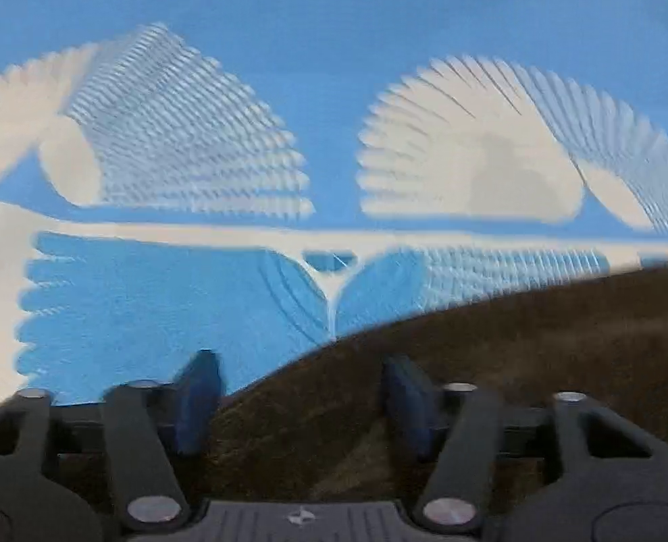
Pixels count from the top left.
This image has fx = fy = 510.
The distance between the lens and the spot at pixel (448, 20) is 36.3 centimeters.
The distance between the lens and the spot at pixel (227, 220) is 22.7 centimeters.
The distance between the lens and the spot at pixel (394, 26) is 34.5 centimeters.
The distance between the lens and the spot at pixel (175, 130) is 25.6 centimeters.
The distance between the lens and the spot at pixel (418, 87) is 30.2 centimeters.
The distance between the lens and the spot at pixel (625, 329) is 17.9 centimeters.
